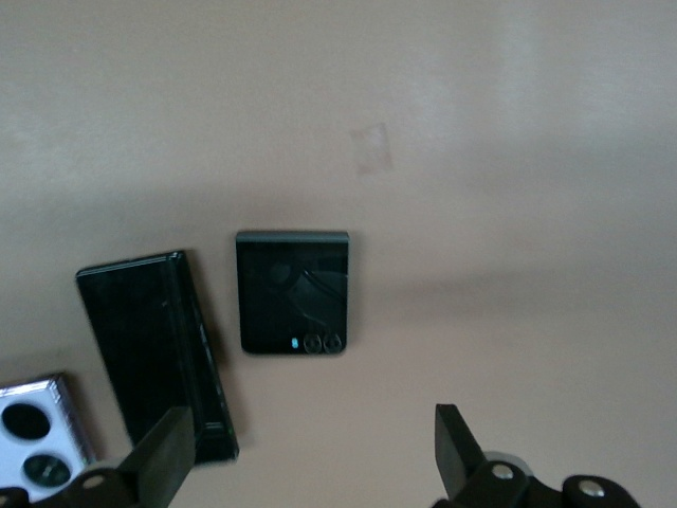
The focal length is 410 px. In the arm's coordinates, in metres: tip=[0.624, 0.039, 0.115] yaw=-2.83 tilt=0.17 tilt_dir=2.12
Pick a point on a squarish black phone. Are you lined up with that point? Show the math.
Squarish black phone: pixel (293, 293)
Where the gripper would land: (318, 310)
Gap right in the image ≈ -0.016 m
Gap up in the image ≈ 0.012 m
Image right, in the arm's axes = (cos(yaw), sin(yaw)) = (cos(-2.83), sin(-2.83)) = (-0.952, -0.307)
Image up, in the arm's axes = (-sin(yaw), cos(yaw)) = (0.307, -0.952)
Move = gap right × image right + gap up × image up = -0.016 × (-0.952, -0.307) + 0.012 × (0.307, -0.952) = (0.019, -0.007) m
New position = tip + move = (0.624, 0.039) + (0.019, -0.007) = (0.643, 0.032) m
Length of the move = √(0.019² + (-0.007)²) = 0.02025 m
Lined up (within 0.02 m)? 0.02025 ≥ 0.02, so no
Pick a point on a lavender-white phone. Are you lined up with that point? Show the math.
Lavender-white phone: pixel (37, 434)
Where the gripper would land: (318, 310)
Gap right in the image ≈ -0.197 m
Gap up in the image ≈ -0.085 m
Image right, in the arm's axes = (cos(yaw), sin(yaw)) = (cos(-2.83), sin(-2.83)) = (-0.952, -0.307)
Image up, in the arm's axes = (-sin(yaw), cos(yaw)) = (0.307, -0.952)
Move = gap right × image right + gap up × image up = -0.197 × (-0.952, -0.307) + (-0.085) × (0.307, -0.952) = (0.161, 0.141) m
New position = tip + move = (0.624, 0.039) + (0.161, 0.141) = (0.785, 0.180) m
Length of the move = √(0.161² + 0.141²) = 0.214 m
Lined up (within 0.02 m)? 0.214 ≥ 0.02, so no
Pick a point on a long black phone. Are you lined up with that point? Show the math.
Long black phone: pixel (153, 355)
Where the gripper would land: (318, 310)
Gap right in the image ≈ -0.112 m
Gap up in the image ≈ -0.029 m
Image right, in the arm's axes = (cos(yaw), sin(yaw)) = (cos(-2.83), sin(-2.83)) = (-0.952, -0.307)
Image up, in the arm's axes = (-sin(yaw), cos(yaw)) = (0.307, -0.952)
Move = gap right × image right + gap up × image up = -0.112 × (-0.952, -0.307) + (-0.029) × (0.307, -0.952) = (0.098, 0.062) m
New position = tip + move = (0.624, 0.039) + (0.098, 0.062) = (0.722, 0.101) m
Length of the move = √(0.098² + 0.062²) = 0.116 m
Lined up (within 0.02 m)? 0.116 ≥ 0.02, so no
